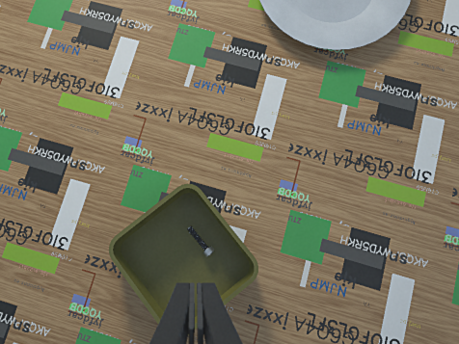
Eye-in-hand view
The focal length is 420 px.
<question>Could you work out how far sideways the hand has to go to line up with the bolt? Use cm. Reply in plain English.</question>
<answer>Something like 0.7 cm right.</answer>
<question>how much further forward from the jaw tips to the tray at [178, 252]
Use cm. Reply in plain English.</question>
<answer>It's 30.7 cm.</answer>
<question>How far in front of the tool tip does the bolt sit along the tool axis, ignoring sideways offset? Use cm. Reply in plain English.</question>
<answer>Around 30.2 cm forward.</answer>
<question>Tell me which way, left or right, the TCP should go for the tray. Reply in plain English.</question>
<answer>Left, judging by the image.</answer>
<question>How much more forward travel do the fingers need to be level with the spot at [372, 294]? Use cm. Reply in plain English.</question>
<answer>The spot at [372, 294]: 29.4 cm.</answer>
